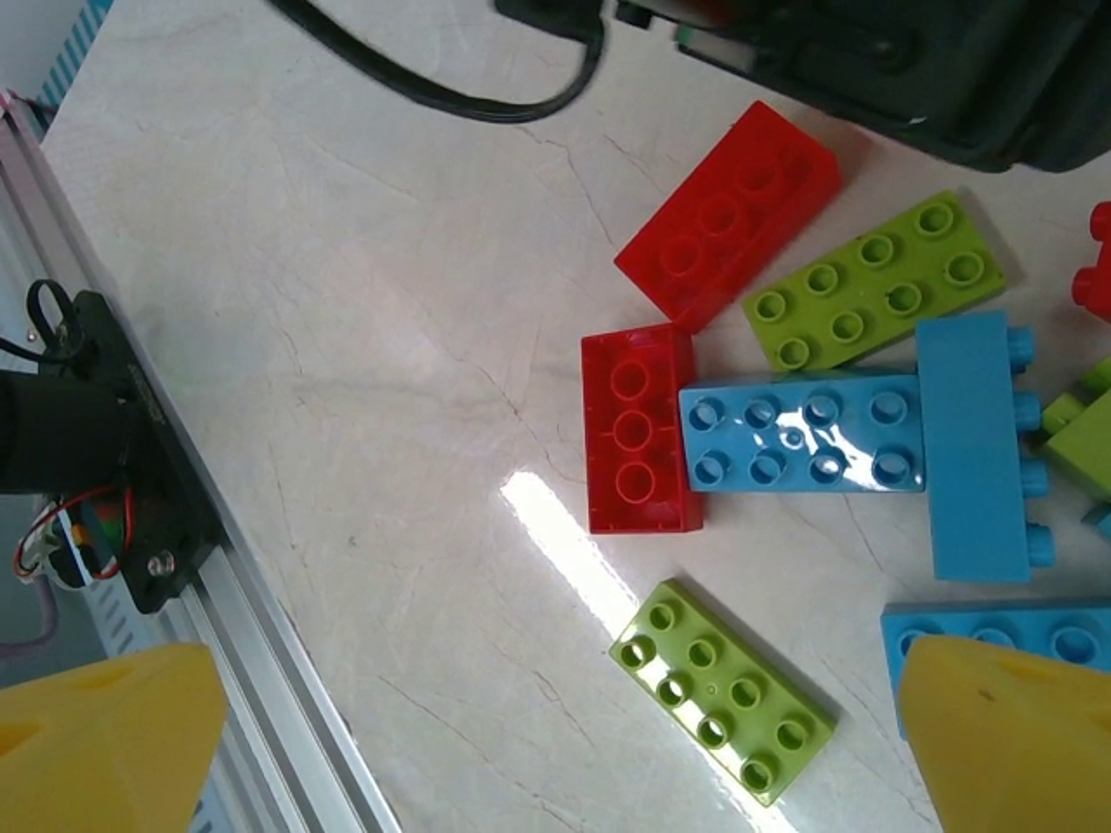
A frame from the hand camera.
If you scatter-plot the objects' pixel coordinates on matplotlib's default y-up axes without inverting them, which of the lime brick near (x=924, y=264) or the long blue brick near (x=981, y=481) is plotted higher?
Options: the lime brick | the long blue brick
the long blue brick
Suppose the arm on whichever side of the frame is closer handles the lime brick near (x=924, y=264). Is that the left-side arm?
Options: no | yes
no
